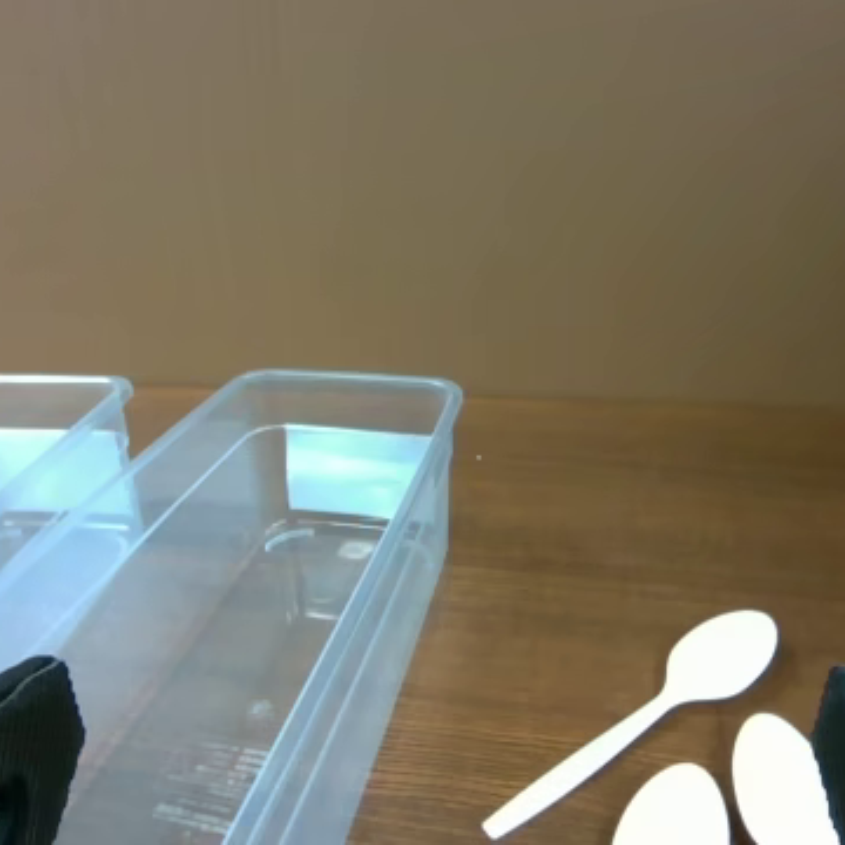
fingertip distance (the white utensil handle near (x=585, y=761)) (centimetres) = 24.3
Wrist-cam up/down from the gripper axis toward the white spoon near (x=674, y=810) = down
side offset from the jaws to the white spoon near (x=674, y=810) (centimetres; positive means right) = +8.5
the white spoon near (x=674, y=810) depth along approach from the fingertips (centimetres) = 12.5
